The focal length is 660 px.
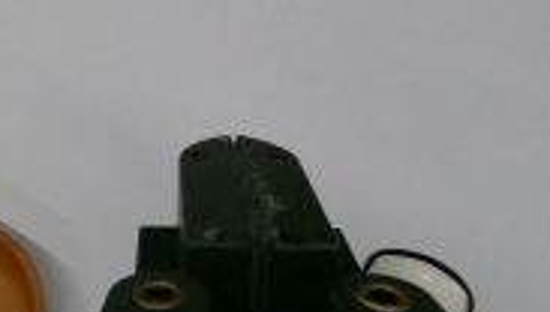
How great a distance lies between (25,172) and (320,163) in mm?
101

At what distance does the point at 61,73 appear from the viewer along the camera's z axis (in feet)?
0.796

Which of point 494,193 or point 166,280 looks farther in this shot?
point 494,193

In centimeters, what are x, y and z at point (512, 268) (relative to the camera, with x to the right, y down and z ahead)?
(7.0, 3.4, 21.3)

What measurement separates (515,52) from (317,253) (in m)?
0.211

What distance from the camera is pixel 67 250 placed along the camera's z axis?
20.0 cm

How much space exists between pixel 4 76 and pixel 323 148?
0.405ft

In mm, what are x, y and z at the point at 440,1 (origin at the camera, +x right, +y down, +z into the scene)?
(67, -64, 284)

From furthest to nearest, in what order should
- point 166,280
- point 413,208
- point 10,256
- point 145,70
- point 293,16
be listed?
point 293,16
point 145,70
point 413,208
point 10,256
point 166,280

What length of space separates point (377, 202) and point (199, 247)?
5.70 inches

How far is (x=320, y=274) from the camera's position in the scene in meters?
0.084

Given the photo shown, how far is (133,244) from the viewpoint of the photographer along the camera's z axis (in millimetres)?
203

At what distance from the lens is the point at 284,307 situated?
0.274ft

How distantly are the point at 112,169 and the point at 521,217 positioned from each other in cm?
13.4

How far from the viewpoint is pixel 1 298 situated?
185 mm

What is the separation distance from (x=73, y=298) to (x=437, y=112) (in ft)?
0.469

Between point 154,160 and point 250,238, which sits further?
point 154,160

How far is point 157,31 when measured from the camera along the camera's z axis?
260mm

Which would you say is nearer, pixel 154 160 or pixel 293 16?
pixel 154 160

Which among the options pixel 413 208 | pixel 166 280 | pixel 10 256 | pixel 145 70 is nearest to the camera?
pixel 166 280

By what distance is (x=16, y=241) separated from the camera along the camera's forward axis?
185 mm

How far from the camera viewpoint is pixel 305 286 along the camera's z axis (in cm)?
8.4

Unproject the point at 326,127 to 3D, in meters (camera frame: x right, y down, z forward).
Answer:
(0.017, -0.010, 0.238)
